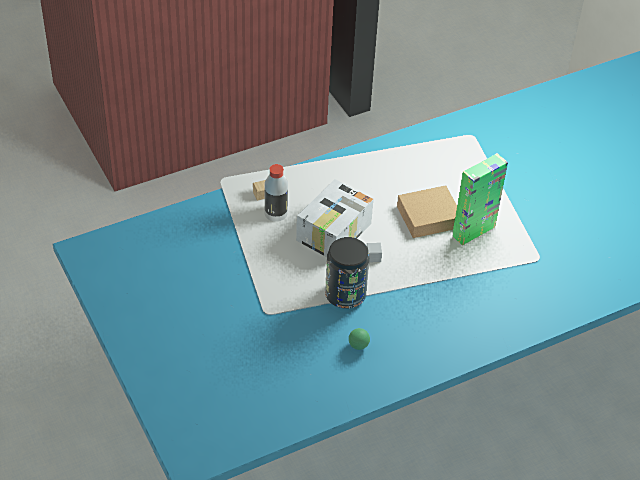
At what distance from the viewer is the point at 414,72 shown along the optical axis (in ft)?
13.833

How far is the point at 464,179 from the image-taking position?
2.592 metres

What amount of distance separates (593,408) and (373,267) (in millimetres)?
963

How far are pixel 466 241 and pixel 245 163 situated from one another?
132.3cm

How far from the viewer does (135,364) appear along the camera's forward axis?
2468 mm

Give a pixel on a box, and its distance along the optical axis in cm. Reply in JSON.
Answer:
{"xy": [479, 198], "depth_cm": 262.7}

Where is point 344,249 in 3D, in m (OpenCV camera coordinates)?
(0.048, 0.019, 2.509)

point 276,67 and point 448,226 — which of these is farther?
point 276,67

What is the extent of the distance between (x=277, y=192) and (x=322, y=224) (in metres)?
0.125

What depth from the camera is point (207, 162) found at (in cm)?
388.9

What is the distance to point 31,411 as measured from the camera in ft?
10.636

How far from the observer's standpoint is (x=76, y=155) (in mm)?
3891

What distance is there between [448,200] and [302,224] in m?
0.333

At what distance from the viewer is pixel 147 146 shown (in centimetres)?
372.1

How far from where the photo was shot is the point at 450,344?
2.528 m

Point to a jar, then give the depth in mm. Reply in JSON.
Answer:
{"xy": [347, 272], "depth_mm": 2493}

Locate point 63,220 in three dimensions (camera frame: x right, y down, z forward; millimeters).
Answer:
(-748, -57, 3702)

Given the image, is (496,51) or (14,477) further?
(496,51)

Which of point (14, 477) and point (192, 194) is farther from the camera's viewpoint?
point (192, 194)
